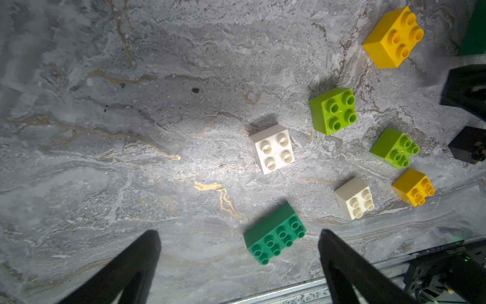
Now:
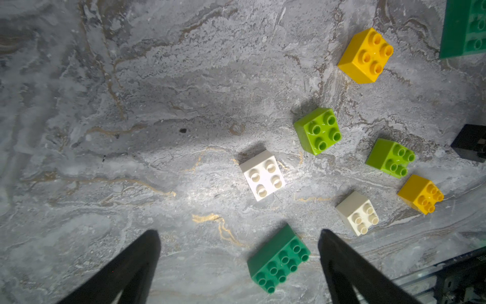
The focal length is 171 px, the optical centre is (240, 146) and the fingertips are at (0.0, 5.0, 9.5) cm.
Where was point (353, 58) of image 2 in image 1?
[382, 37]
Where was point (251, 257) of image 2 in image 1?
[248, 230]
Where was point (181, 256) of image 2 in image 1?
[179, 222]
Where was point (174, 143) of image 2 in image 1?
[184, 103]
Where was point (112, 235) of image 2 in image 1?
[108, 193]
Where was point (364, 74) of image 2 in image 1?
[389, 57]
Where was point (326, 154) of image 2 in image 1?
[335, 137]
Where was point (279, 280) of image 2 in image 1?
[274, 253]
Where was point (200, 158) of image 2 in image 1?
[210, 123]
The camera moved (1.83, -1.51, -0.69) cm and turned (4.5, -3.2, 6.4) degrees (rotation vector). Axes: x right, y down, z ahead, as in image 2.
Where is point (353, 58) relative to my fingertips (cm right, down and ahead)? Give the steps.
Match in image 1: (382, 37)
Lens distortion: small
Corrected for the turn = (382, 37) rotated by (-4.5, 3.2, -6.4) degrees = (379, 35)
Shift in x = 379 − 353 = 26 px
Pixels from centre = 379 − 240 = 139 px
Depth = (focal length × move right − pixels from centre × move ahead) / shift = (171 × 1.83 − 139 × (-0.69)) / 26 = (312.93 − (-95.91)) / 26 = 408.84 / 26 = 15.7 cm
Right of the camera ≈ 10.4 cm
Down from the camera ≈ -7.5 cm
From the fingertips = (right, down, depth) − fingertips = (10.4, -7.5, 15.7) − (0.0, 5.0, 9.5) = (10.4, -12.5, 6.2) cm
Would the fingertips close on that exact spot? no
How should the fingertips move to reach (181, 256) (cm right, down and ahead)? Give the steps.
Match in image 1: (179, 222)
Lens distortion: small
Corrected for the turn = (179, 222) rotated by (-4.5, 3.2, -6.4) degrees = (197, 243)
Shift in x = 197 − 181 = 16 px
Pixels from centre = 197 − 240 = -43 px
Depth = (focal length × move right − pixels from centre × move ahead) / shift = (171 × 1.83 − (-43) × (-0.69)) / 16 = (312.93 − 29.67) / 16 = 283.26 / 16 = 17.7 cm
Right of the camera ≈ -6.1 cm
Down from the camera ≈ 10.7 cm
From the fingertips = (right, down, depth) − fingertips = (-6.1, 10.7, 17.7) − (0.0, 5.0, 9.5) = (-6.1, 5.7, 8.2) cm
Would the fingertips close on that exact spot? no
